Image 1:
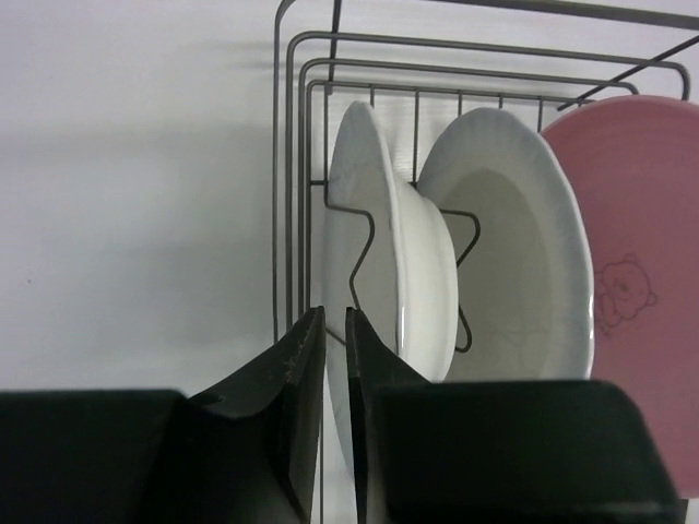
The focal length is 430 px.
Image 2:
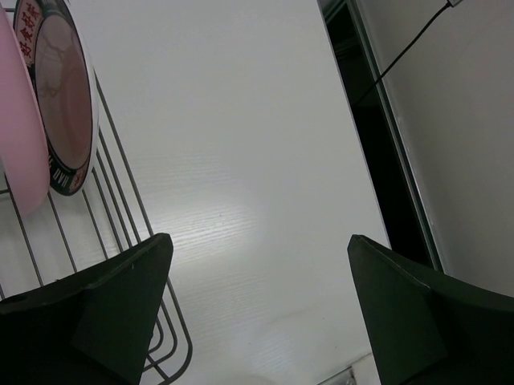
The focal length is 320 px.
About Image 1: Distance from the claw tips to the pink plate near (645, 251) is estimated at 16.3 cm.
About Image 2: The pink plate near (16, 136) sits 17.1 cm from the gripper's fingertips.
